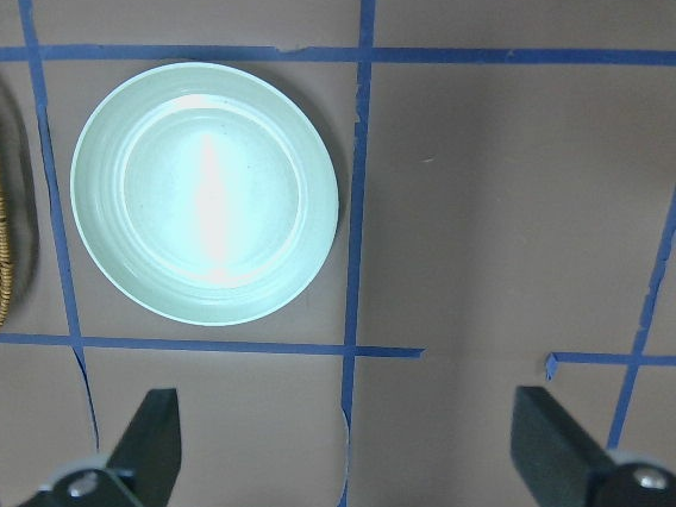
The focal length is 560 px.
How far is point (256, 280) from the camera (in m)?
0.440
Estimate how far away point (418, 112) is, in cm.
40.0
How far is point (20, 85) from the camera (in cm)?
40.8
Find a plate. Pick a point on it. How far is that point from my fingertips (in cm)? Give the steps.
Where the fingertips would meet: at (344, 401), depth: about 15.9 cm
Plate: at (204, 187), depth: about 42.1 cm
Forward = object depth - fingertip depth = 42.1 - 15.9 = 26.2 cm
Right of the fingertips: about -8.7 cm
Down from the fingertips: about -9.8 cm
Straight-line distance = sqrt(forward^2 + right^2 + down^2) = sqrt(26.2^2 + (-8.7)^2 + (-9.8)^2) = 29.3 cm
